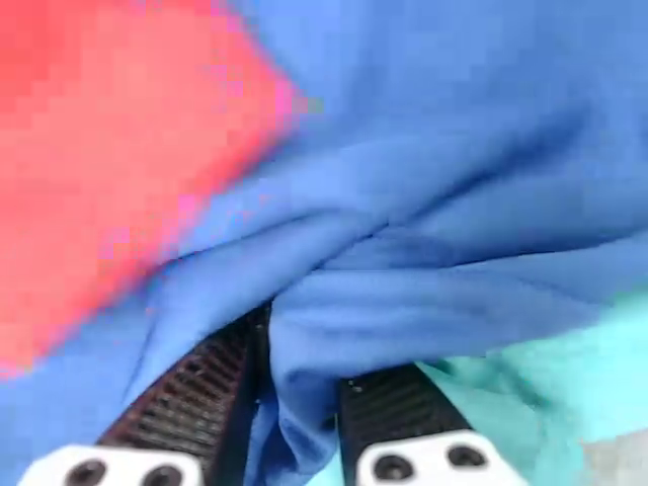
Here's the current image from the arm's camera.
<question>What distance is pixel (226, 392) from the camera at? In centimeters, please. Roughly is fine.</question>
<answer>Around 9 centimeters.</answer>
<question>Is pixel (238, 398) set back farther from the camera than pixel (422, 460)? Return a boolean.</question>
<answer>True</answer>
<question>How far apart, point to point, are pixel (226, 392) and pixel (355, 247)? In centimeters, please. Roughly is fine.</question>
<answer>Close to 4 centimeters.</answer>
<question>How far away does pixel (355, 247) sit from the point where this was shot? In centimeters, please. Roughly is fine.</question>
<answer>Somewhere near 11 centimeters.</answer>
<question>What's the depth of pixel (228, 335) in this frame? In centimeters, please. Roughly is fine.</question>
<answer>Around 11 centimeters.</answer>
